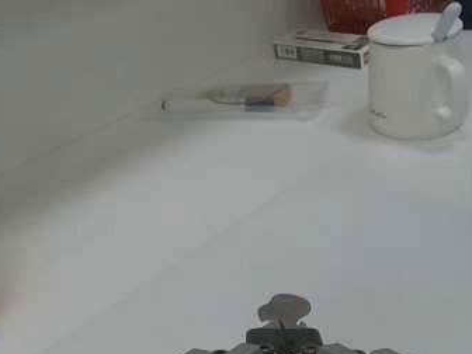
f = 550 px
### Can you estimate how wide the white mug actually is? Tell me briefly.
It's about 8.5 cm across.

